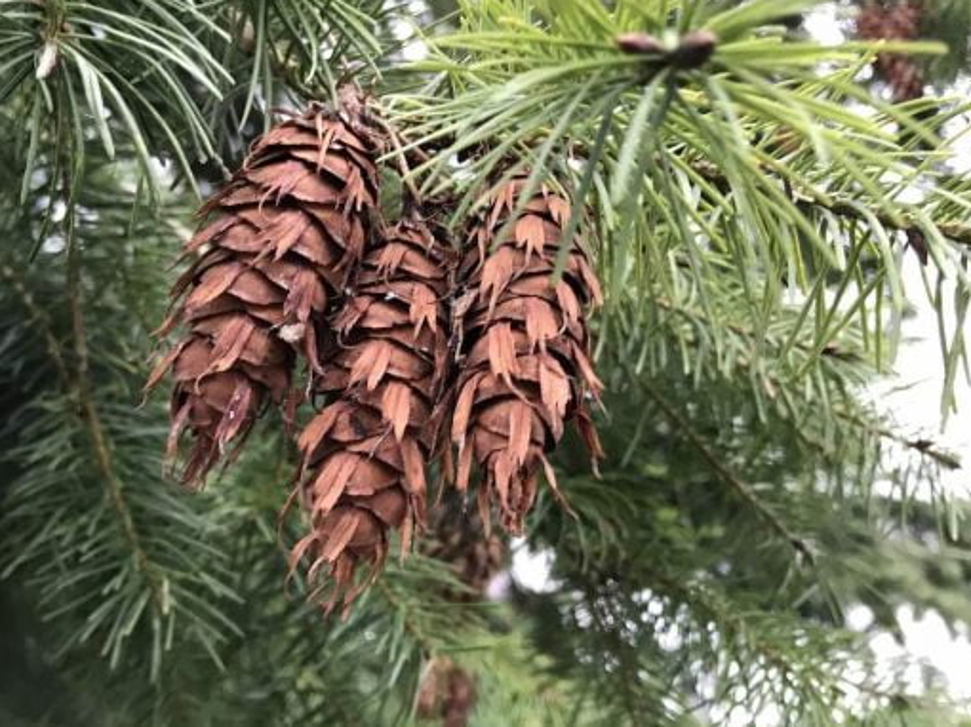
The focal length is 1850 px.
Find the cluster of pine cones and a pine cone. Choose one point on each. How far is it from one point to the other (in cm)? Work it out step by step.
Cluster of pine cones: at (377, 341), depth ~ 33.7 cm
Pine cone: at (379, 408), depth ~ 33.5 cm
Offset in the image plane ~ 1.2 cm
Depth offset = 33.7 - 33.5 = 0.2 cm
Total distance = sqrt(offset in the image plane**2 + depth offset**2) = sqrt(1.2**2 + 0.2**2) = 1.2 cm
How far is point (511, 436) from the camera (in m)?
0.323
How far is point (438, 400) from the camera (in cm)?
34.2
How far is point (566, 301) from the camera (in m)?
0.339
